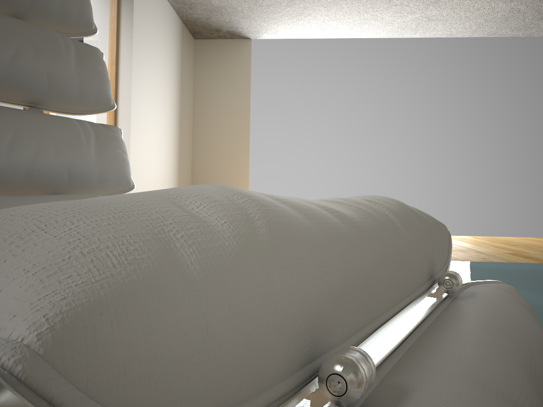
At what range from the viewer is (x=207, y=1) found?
489 cm

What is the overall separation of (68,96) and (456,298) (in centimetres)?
67

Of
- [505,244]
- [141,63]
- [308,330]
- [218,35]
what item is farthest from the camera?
[218,35]

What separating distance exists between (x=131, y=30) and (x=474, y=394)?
4174mm

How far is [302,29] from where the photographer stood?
5.63 meters

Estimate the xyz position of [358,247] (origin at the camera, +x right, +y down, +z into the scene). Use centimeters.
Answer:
(5, 4, 29)

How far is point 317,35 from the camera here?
19.1 ft

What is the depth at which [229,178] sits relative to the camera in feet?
19.6

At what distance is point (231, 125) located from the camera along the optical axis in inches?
236

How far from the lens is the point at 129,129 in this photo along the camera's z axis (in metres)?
3.92

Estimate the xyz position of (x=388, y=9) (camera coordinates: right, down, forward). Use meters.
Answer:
(1.24, -1.92, 5.00)

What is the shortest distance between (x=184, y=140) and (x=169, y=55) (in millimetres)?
1066

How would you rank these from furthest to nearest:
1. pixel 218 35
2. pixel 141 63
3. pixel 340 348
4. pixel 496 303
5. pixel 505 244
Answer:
pixel 218 35, pixel 505 244, pixel 141 63, pixel 496 303, pixel 340 348

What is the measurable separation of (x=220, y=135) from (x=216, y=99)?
0.47 metres

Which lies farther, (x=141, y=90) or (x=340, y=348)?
(x=141, y=90)

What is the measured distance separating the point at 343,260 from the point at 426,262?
21 centimetres

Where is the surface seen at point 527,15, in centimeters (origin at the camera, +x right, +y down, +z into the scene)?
(277, -189, 509)

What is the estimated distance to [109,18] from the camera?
151 inches

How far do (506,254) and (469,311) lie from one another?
3710mm

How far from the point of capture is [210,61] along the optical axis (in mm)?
6029

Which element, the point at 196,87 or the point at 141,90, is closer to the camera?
the point at 141,90

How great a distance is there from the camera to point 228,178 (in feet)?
19.6

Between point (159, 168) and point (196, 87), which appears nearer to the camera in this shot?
point (159, 168)
